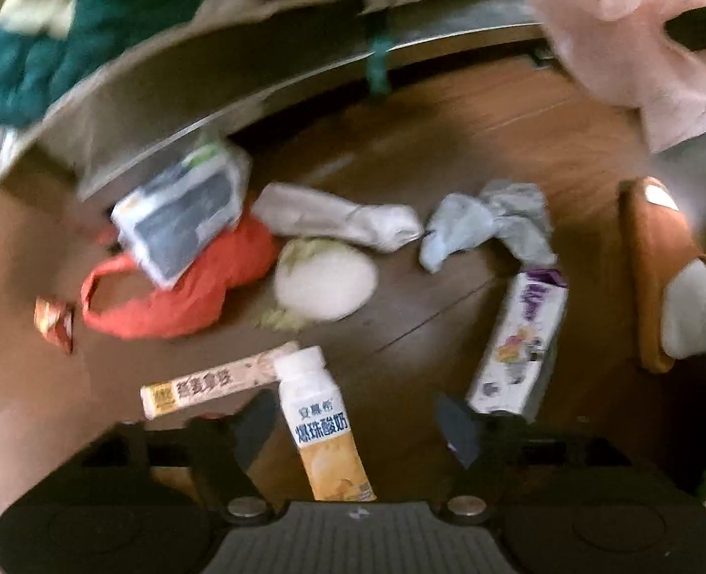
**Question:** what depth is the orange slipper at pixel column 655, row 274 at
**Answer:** 331 mm.

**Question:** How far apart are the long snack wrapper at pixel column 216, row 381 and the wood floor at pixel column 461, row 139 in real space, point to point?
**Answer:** 333 mm.

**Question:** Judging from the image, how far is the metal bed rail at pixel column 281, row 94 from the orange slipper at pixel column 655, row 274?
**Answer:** 434 mm.

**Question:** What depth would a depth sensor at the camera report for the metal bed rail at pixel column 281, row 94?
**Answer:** 246 mm.

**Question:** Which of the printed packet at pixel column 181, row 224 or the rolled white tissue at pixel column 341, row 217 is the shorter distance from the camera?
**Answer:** The printed packet.

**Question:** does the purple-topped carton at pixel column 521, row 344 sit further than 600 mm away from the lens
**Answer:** No.

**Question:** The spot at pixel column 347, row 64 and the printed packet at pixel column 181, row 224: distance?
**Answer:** 174 mm.

